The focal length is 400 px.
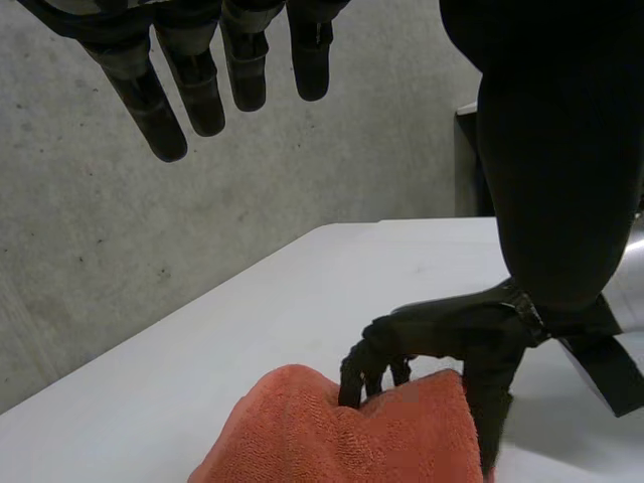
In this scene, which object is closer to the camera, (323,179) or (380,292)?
(380,292)

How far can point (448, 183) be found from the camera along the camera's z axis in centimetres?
162.5

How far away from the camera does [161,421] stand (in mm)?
422

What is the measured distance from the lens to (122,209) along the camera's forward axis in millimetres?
650

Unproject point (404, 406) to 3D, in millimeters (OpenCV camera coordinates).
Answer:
(50, 100, 244)

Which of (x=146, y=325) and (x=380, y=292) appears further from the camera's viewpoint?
(x=146, y=325)

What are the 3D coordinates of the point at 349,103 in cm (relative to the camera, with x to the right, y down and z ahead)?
(7.5, -39.9, 111.1)

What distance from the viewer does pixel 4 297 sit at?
534mm

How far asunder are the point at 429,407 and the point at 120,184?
23.78 inches

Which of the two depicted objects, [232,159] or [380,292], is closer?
[380,292]

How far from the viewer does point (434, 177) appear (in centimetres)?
152.6

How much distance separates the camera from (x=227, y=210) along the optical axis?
81.0 centimetres

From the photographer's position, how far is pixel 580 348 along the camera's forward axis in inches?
9.14

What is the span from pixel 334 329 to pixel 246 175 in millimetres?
456

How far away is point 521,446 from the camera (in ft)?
0.940

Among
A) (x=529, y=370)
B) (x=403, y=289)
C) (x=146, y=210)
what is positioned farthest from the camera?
(x=146, y=210)

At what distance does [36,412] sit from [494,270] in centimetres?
64.1

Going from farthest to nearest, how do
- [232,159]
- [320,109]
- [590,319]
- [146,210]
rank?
[320,109], [232,159], [146,210], [590,319]

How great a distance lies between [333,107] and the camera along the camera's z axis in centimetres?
106.1

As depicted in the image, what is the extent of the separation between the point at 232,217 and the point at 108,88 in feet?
1.036

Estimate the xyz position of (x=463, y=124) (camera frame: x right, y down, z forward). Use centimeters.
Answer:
(62.0, -53.4, 173.9)

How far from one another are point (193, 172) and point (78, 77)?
23.0 centimetres

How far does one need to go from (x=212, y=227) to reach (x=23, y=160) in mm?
321
